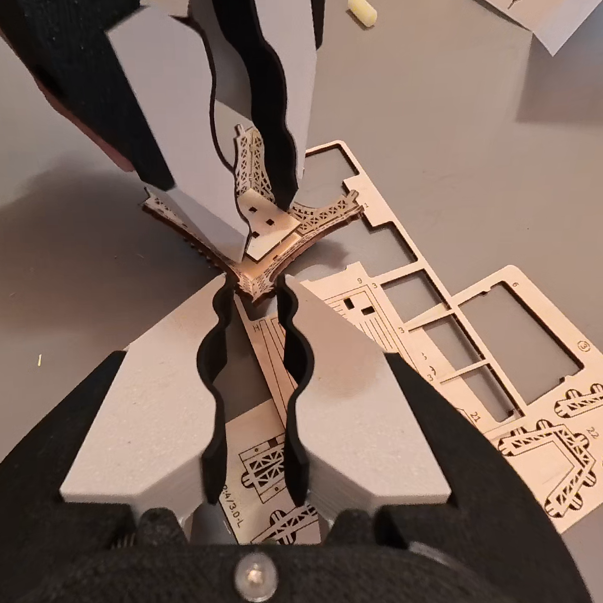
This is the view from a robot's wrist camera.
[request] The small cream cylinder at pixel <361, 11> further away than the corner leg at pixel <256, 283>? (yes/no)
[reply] yes
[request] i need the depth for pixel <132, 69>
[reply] 84 mm
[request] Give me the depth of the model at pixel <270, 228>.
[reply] 175 mm
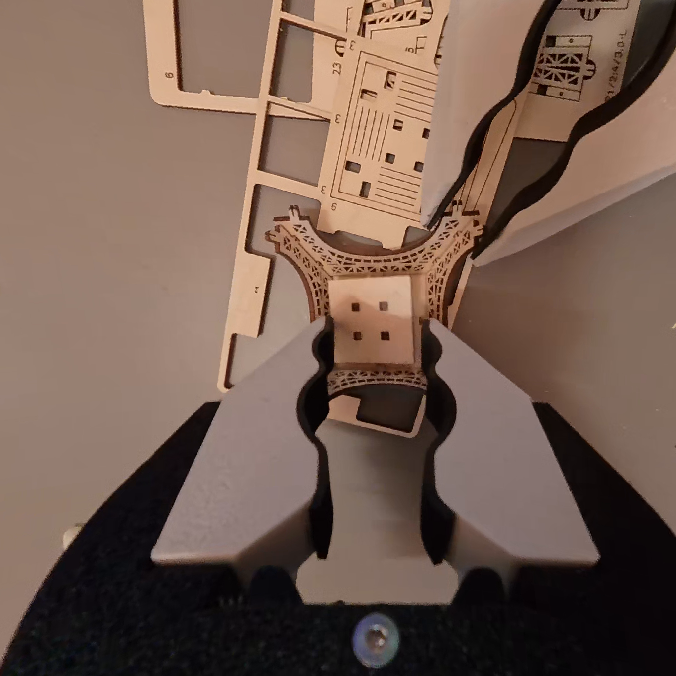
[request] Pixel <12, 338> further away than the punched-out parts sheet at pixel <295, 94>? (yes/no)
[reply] yes
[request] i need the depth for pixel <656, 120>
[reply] 86 mm
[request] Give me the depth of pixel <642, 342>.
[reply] 158 mm
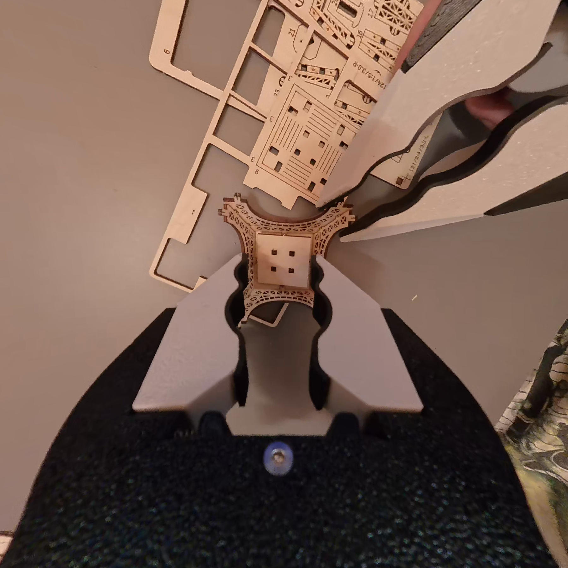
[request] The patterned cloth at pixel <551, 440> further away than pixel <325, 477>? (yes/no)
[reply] yes
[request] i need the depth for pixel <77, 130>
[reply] 134 mm
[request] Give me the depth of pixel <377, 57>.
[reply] 150 mm
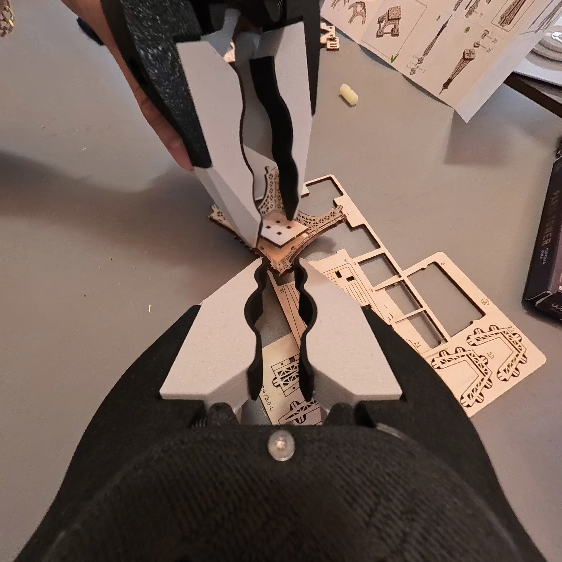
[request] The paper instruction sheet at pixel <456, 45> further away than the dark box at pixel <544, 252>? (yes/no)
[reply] yes
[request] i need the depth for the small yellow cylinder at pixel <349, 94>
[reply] 256 mm
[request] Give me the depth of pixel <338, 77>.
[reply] 283 mm
